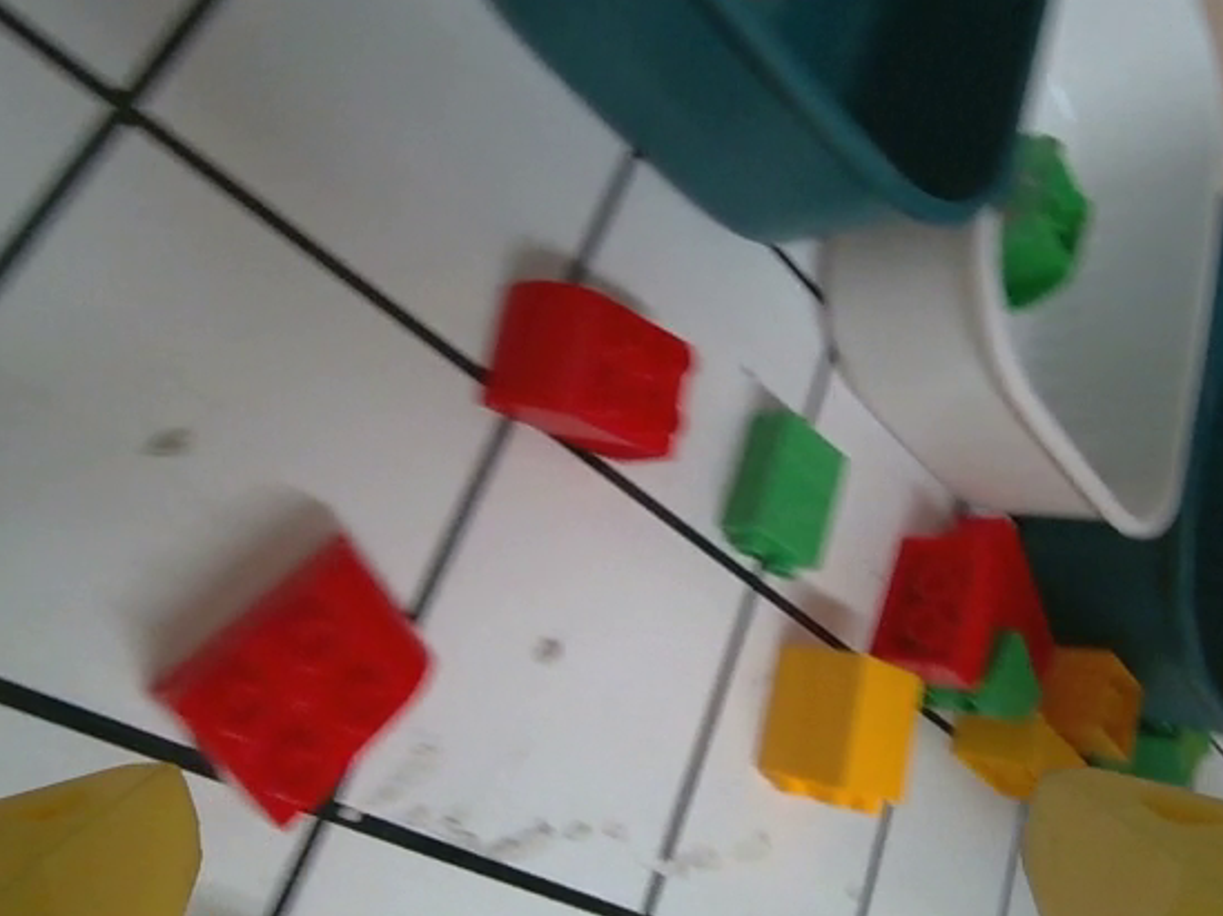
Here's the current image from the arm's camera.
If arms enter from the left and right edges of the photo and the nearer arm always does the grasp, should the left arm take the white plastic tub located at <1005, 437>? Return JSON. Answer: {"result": "no"}
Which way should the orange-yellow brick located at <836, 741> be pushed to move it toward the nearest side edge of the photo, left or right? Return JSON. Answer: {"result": "right"}
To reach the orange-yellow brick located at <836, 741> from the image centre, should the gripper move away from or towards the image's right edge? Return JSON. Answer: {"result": "towards"}
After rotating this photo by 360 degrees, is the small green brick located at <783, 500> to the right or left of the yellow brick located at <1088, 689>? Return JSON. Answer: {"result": "left"}
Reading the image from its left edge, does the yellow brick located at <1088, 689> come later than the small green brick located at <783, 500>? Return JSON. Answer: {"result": "yes"}
